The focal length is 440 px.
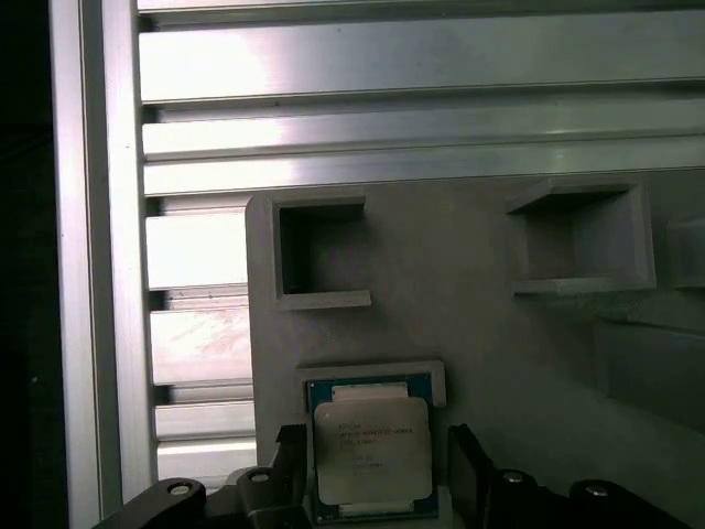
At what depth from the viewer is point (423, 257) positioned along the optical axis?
0.180 m

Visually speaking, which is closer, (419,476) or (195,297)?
(419,476)

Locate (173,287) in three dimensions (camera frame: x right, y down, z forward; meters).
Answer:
(-0.075, 0.008, 0.185)

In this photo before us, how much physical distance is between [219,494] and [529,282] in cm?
12.5

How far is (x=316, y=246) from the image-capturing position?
18.0 cm

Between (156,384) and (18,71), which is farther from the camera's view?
(18,71)

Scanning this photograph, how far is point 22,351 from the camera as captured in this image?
100.2 cm

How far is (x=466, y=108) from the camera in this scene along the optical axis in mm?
190

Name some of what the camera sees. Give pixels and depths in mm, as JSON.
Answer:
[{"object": "cpu", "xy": [369, 446], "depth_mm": 161}]

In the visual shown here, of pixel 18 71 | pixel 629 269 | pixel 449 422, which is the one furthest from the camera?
pixel 18 71

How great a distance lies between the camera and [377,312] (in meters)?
0.179

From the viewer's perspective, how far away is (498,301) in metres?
0.180

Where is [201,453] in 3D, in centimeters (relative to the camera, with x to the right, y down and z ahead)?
(-6.3, 7.7, 18.2)

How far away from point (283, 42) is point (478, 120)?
0.091 metres

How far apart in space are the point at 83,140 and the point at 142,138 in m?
0.024

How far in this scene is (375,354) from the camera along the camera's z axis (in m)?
0.178

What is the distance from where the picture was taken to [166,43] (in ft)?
0.614

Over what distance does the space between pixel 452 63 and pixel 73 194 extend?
0.172 m
